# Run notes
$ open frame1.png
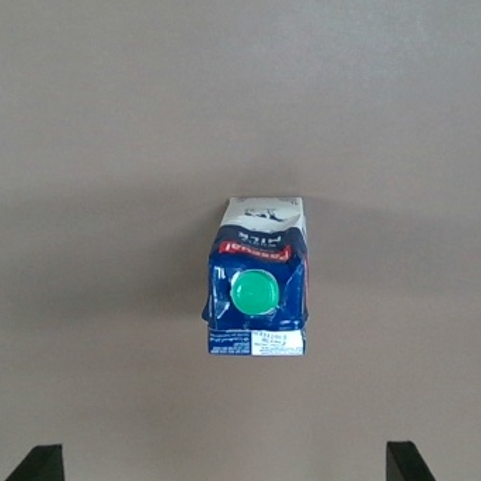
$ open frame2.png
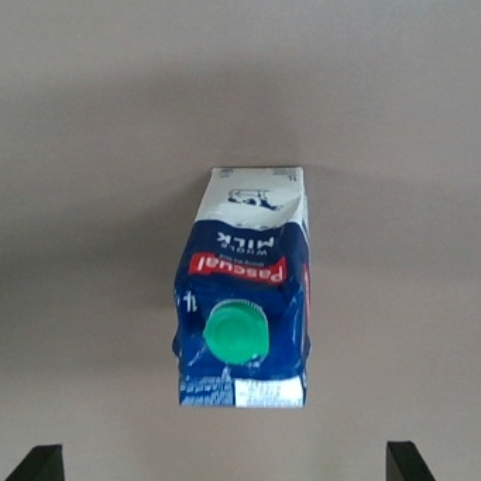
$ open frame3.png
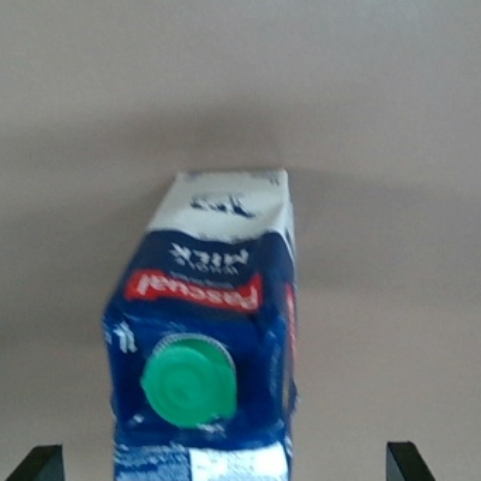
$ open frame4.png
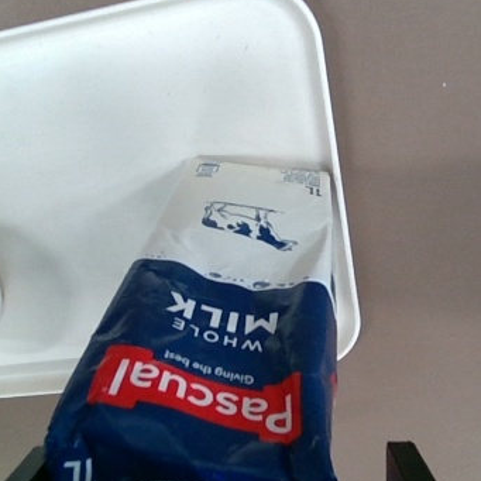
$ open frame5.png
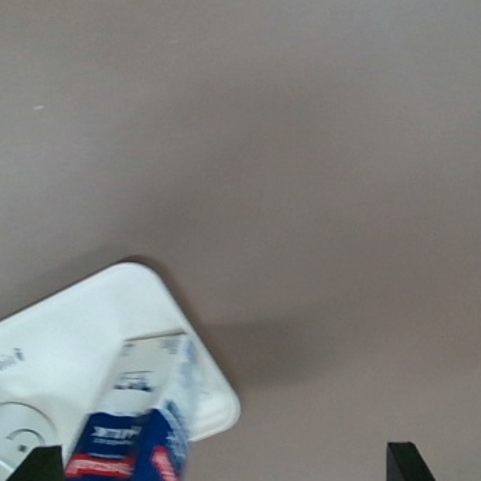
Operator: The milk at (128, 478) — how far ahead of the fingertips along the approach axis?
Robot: 22.2 cm
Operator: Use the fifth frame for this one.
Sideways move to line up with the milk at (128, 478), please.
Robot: left: 8.4 cm
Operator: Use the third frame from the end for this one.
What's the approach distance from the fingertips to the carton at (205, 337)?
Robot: 4.2 cm
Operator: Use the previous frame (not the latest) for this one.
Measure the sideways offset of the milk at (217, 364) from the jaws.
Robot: left: 0.1 cm
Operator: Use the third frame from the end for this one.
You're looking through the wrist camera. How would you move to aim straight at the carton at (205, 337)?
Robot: left: 0.9 cm / up: 2.4 cm
